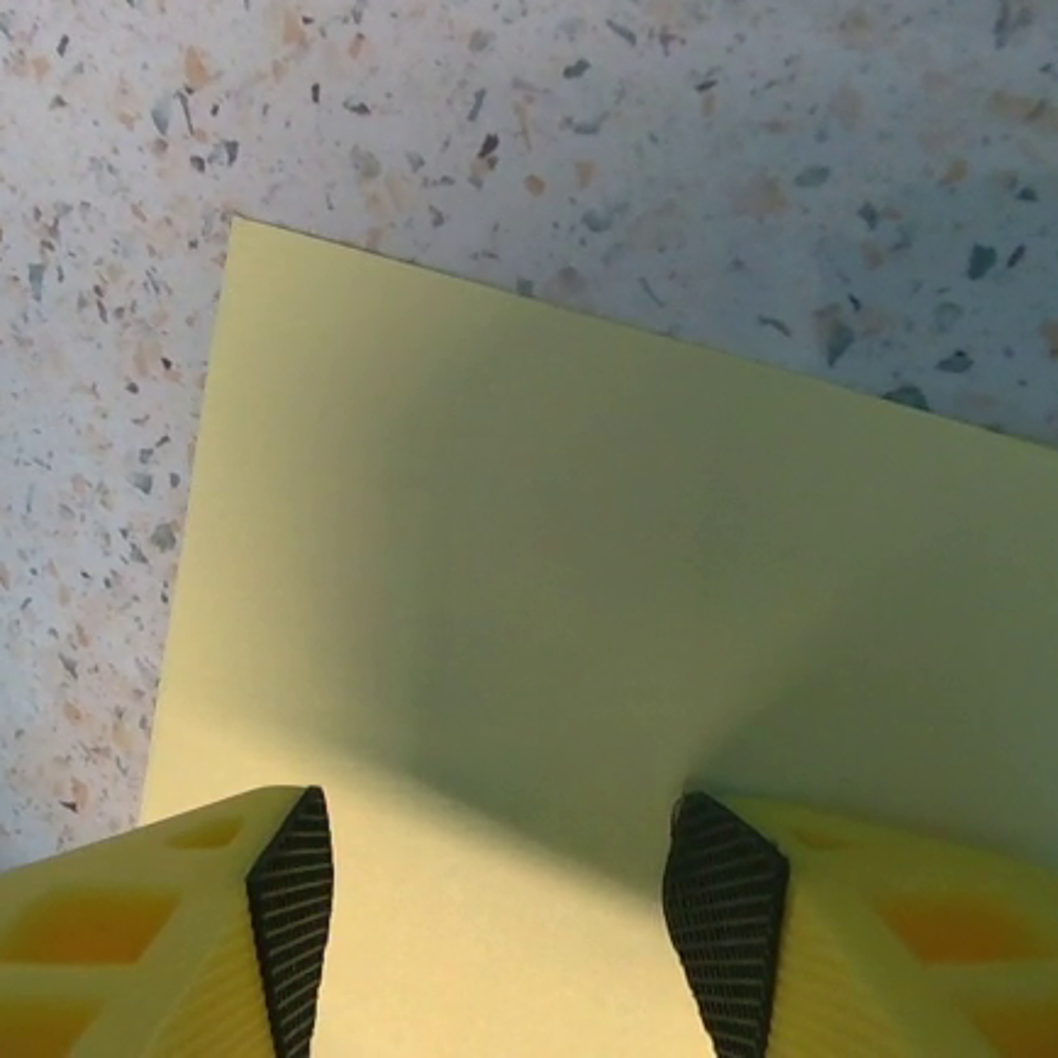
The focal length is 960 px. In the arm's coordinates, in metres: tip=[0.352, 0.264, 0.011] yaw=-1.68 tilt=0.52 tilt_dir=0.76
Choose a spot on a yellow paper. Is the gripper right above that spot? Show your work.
Yellow paper: pixel (535, 569)
Where the gripper would land: (538, 813)
Gap right in the picture ≈ 0.000 m
Gap up in the picture ≈ 0.026 m
Picture right, in the arm's axes = (cos(yaw), sin(yaw)) = (cos(-1.68), sin(-1.68)) = (-0.109, -0.994)
Picture up, in the arm's axes = (-sin(yaw), cos(yaw)) = (0.994, -0.109)
Move = gap right * picture right + gap up * picture up = 0.000 * (-0.109, -0.994) + 0.026 * (0.994, -0.109) = (0.026, -0.003) m
Goal = tip + move = (0.352, 0.264) + (0.026, -0.003) = (0.378, 0.261) m
Distance to move = sqrt(0.026^2 + (-0.003)^2) = 0.026 m
Lined up (within 0.02 m)? 0.026 >= 0.02, so no
